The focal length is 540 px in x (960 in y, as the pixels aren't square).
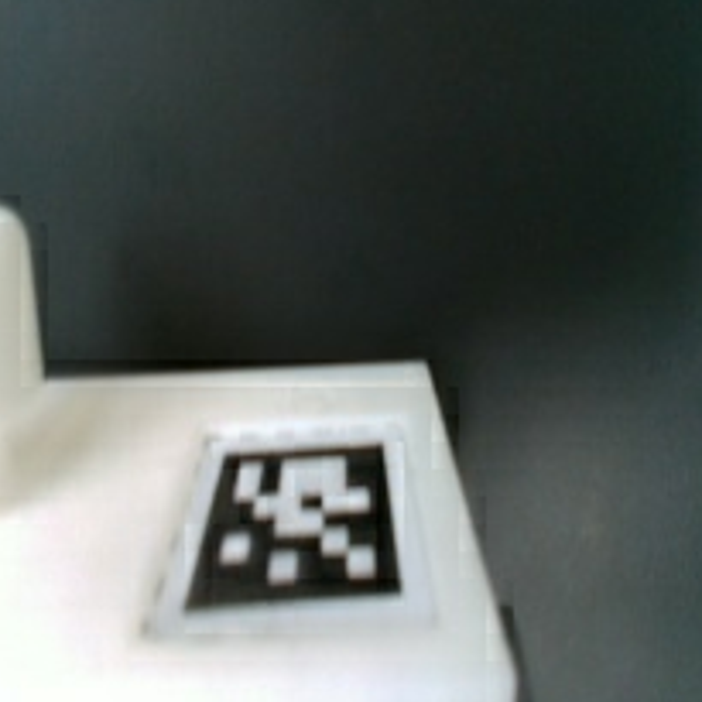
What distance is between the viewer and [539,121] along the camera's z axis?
0.087 m

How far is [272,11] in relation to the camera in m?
0.082

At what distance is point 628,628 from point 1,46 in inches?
4.73

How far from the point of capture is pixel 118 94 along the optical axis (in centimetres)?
8.2

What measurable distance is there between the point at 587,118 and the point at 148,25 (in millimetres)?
69

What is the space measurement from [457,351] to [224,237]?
0.040 m

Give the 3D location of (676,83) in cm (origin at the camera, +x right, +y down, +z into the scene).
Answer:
(5.3, -2.4, 8.8)

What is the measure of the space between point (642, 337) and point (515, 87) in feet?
0.112

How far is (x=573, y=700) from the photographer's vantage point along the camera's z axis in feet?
0.343

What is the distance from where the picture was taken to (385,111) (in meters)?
0.085

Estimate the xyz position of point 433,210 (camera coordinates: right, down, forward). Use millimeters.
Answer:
(13, -13, 88)

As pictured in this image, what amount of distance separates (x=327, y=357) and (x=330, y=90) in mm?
24

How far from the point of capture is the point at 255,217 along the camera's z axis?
0.086 metres

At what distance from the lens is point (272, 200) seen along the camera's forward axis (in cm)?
8.6

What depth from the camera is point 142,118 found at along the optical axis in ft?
0.272

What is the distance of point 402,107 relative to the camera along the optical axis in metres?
0.085

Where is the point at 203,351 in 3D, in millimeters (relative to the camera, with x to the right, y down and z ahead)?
(-24, 0, 89)
